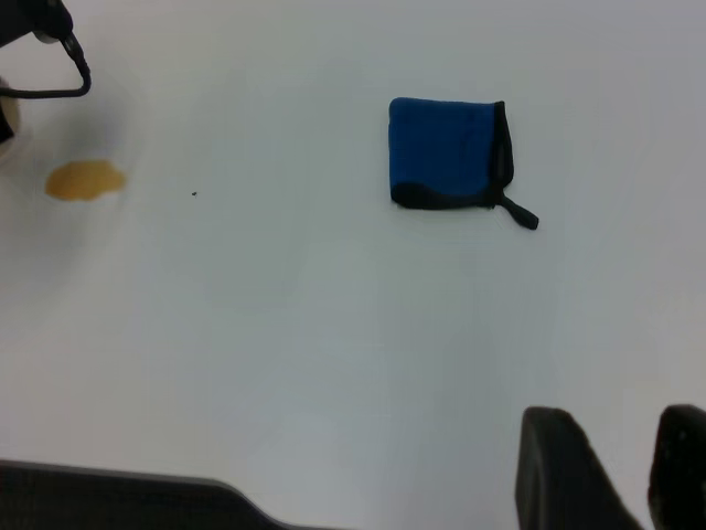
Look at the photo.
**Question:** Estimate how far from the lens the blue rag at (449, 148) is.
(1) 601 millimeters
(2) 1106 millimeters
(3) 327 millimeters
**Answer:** 1

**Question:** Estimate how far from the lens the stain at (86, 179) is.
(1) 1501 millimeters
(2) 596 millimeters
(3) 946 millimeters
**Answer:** 2

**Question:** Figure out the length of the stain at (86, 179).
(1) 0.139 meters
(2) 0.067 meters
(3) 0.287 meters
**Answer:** 2

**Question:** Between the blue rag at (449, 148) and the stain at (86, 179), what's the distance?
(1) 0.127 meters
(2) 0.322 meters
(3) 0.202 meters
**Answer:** 2

